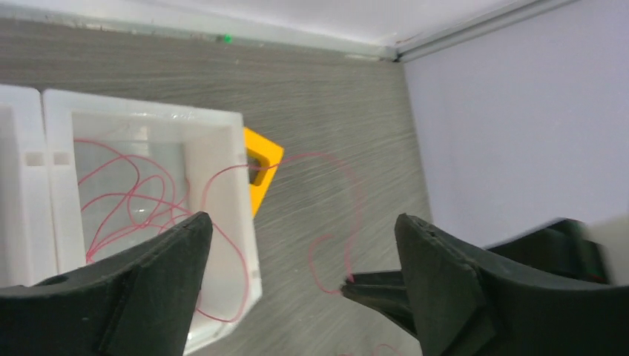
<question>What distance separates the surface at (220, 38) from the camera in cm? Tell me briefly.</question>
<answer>Roughly 34.6 centimetres from the viewpoint.</answer>
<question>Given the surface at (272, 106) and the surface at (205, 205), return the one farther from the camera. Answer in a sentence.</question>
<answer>The surface at (272, 106) is further away.</answer>
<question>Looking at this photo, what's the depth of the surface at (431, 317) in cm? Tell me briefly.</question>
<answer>About 10.8 centimetres.</answer>
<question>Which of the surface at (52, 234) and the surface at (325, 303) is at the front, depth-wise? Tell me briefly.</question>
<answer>the surface at (52, 234)</answer>
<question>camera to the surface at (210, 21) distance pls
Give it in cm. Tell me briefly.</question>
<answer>33.8 centimetres or so.</answer>
